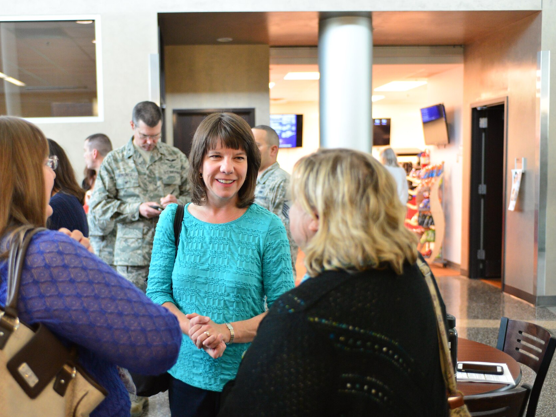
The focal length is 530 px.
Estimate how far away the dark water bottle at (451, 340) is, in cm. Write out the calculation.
Endpoints: (450, 314), (455, 367)
Actual size ≈ 17.7 cm
Size in the image = √((455 - 450)² + (367 - 314)²) = 53 px
Distance from the camera = focal length · actual size / size in the image = 530 · 17.7 / 53 = 177.0 cm
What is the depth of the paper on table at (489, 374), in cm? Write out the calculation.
Endpoints: (456, 372), (512, 375)
Actual size ≈ 21.4 cm
Size in the image = √((512 - 456)² + (375 - 372)²) = 56 px
Distance from the camera = focal length · actual size / size in the image = 530 · 21.4 / 56 = 202.5 cm
